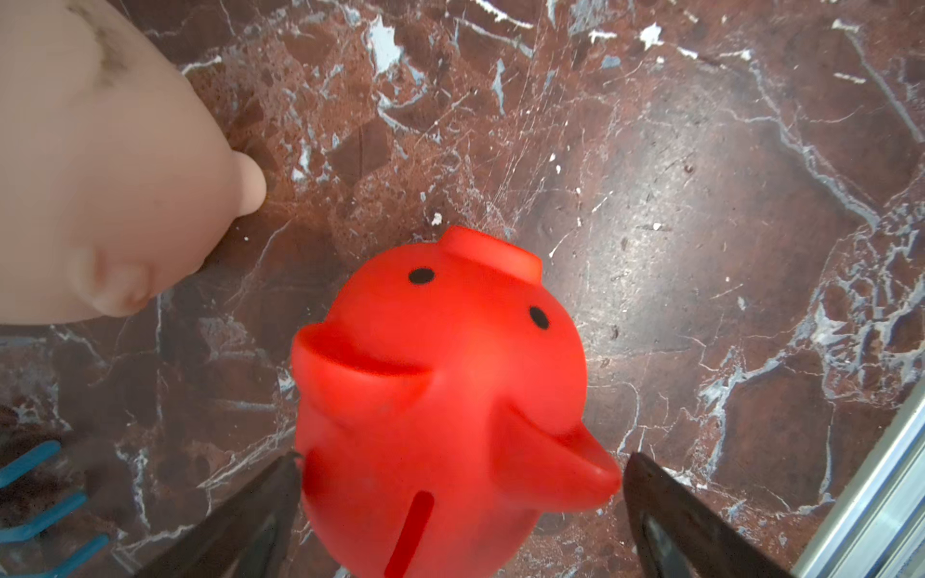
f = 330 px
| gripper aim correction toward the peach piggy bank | Left 10cm / up 7cm. |
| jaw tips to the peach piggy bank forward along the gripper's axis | 4cm. |
